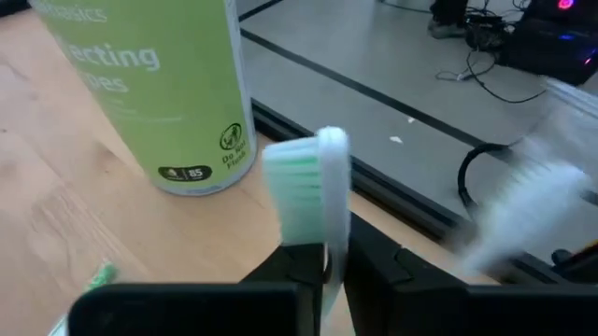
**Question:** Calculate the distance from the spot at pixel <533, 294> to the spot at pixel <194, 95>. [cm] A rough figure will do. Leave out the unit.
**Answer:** 19

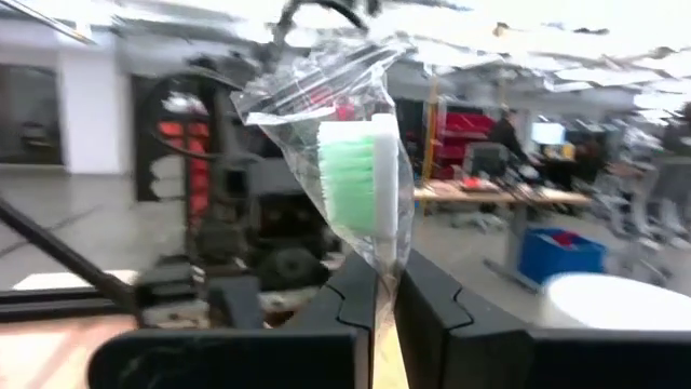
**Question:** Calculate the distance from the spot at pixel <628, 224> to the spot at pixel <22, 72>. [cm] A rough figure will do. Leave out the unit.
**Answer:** 685

